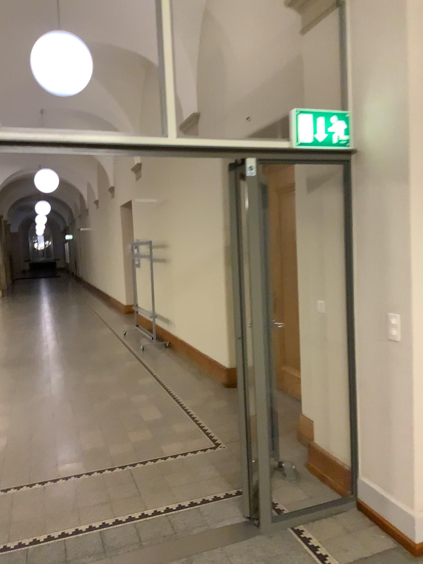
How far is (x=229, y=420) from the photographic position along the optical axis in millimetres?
4285

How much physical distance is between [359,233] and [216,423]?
238 cm

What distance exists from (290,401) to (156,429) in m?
1.80

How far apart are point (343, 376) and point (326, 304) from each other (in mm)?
467

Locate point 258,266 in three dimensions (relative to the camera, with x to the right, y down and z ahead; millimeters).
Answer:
(259, -51, 2568)

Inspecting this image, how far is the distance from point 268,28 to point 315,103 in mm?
1314

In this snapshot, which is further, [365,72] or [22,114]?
[365,72]

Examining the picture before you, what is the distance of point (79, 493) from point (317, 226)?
239 centimetres

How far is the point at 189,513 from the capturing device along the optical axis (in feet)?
9.44

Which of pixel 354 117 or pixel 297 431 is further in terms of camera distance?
pixel 297 431

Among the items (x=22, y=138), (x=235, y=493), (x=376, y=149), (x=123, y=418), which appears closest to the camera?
(x=22, y=138)

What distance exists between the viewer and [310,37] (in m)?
2.99

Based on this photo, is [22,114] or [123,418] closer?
[22,114]

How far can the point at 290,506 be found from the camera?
282cm

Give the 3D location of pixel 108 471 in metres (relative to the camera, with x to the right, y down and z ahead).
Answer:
(-0.76, 1.44, 3.44)

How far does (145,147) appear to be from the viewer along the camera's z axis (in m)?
2.35

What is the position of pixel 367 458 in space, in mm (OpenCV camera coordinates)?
(931, 1080, 2764)

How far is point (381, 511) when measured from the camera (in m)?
2.67

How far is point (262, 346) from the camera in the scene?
8.49 ft

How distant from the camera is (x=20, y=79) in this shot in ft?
6.96

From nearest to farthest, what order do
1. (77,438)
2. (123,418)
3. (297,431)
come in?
(297,431) < (77,438) < (123,418)

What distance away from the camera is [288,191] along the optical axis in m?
3.79

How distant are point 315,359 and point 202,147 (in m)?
1.63
